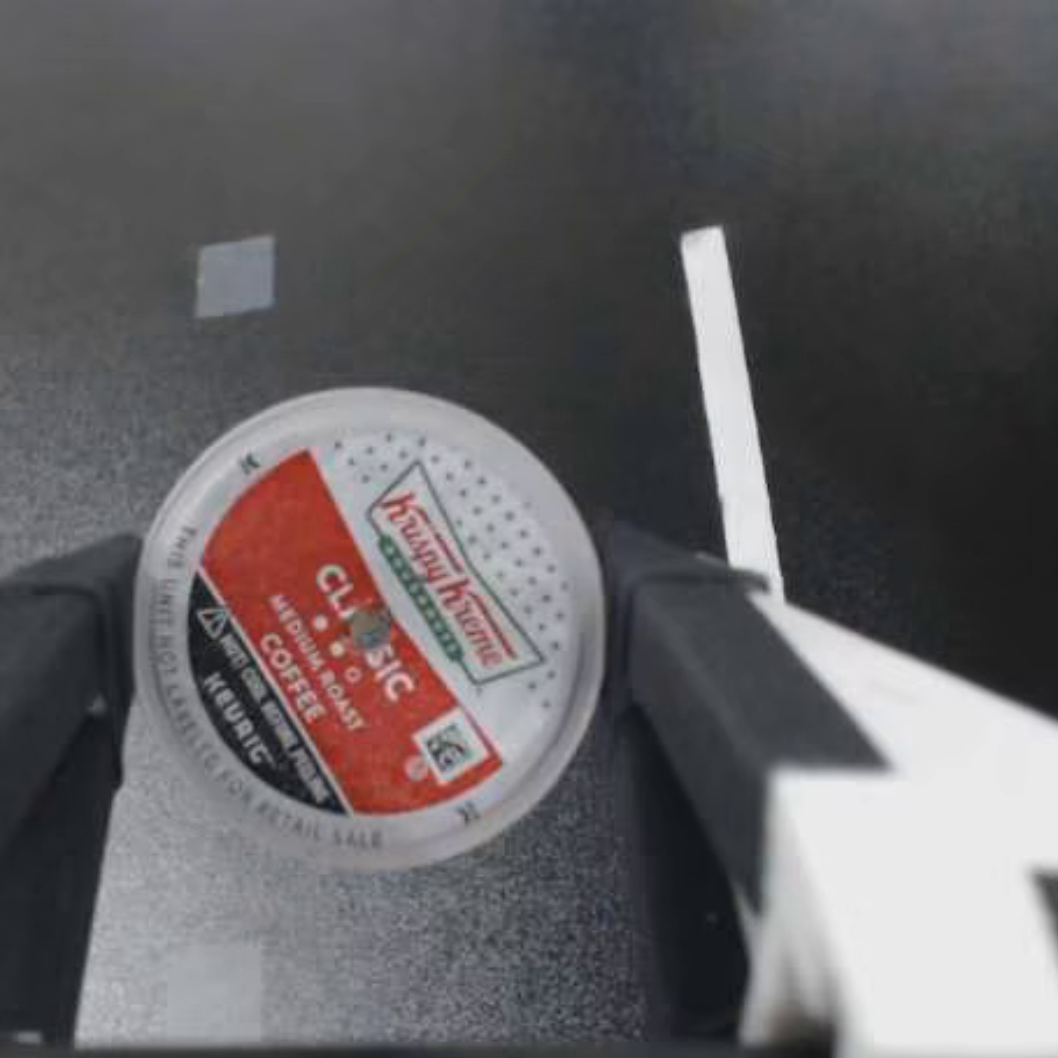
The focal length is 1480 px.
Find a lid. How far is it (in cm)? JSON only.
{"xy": [370, 615], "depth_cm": 11.8}
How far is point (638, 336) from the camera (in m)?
0.310
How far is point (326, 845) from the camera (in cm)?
11.8
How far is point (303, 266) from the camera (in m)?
0.338
